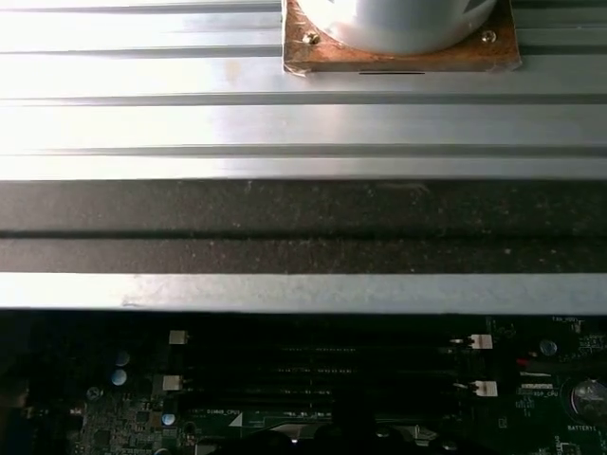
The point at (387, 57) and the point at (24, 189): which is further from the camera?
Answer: My answer is the point at (387, 57).
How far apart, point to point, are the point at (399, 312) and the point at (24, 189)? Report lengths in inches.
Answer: Close to 2.2 inches.
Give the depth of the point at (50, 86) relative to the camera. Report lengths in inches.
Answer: Estimated at 10.4 inches.
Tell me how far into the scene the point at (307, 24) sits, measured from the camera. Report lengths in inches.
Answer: Approximately 10.2 inches.
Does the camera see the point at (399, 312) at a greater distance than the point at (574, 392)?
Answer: Nope
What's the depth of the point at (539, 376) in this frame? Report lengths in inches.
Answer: I'd say 7.2 inches.
